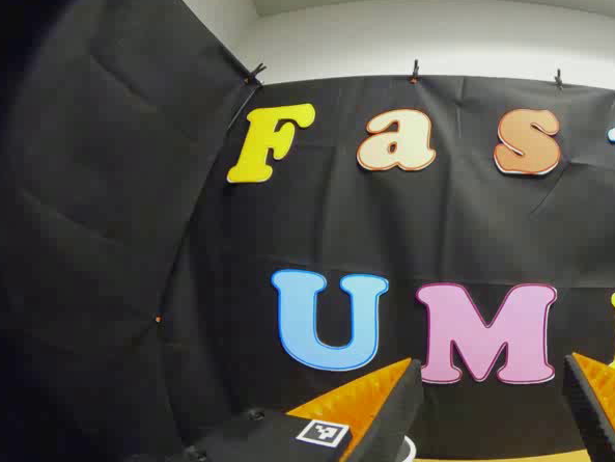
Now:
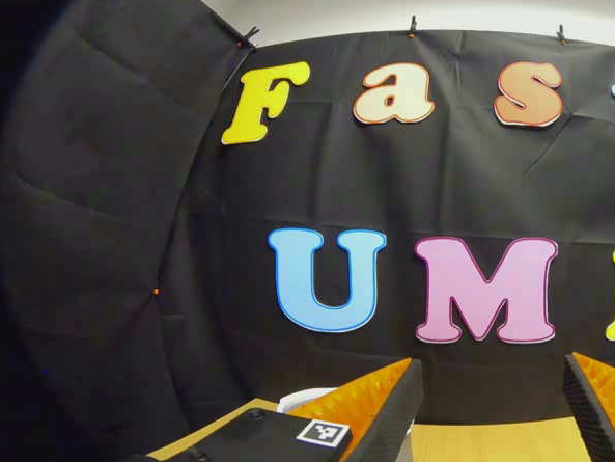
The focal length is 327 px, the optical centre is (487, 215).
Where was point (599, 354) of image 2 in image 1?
hidden
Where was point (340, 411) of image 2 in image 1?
on the gripper
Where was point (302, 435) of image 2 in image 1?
on the gripper
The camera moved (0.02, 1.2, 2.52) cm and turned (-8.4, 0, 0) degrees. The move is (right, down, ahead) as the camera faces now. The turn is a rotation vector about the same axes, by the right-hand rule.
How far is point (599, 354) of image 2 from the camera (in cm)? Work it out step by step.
Match in image 1: hidden, so can't triangulate
Depth by eye ~ 89.4 cm
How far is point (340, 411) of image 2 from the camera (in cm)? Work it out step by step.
Match in image 1: it moves with the camera, so can't triangulate
Depth by eye ~ 8.2 cm
